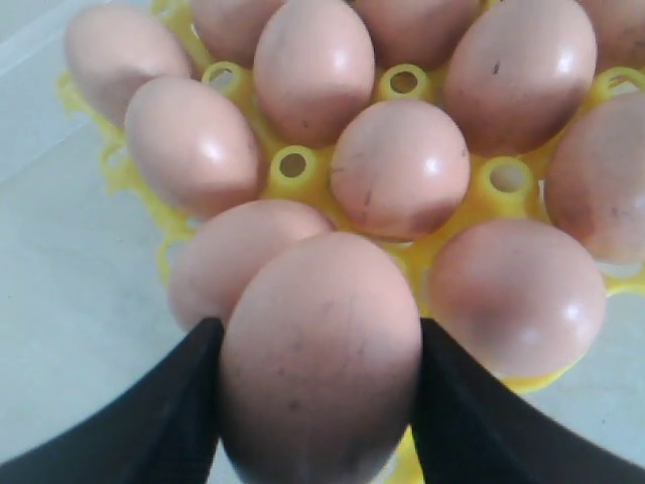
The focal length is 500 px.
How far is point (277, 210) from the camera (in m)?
0.150
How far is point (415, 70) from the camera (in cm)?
17.0
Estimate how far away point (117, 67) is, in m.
0.179
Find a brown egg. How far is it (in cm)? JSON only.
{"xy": [320, 357], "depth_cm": 8.8}
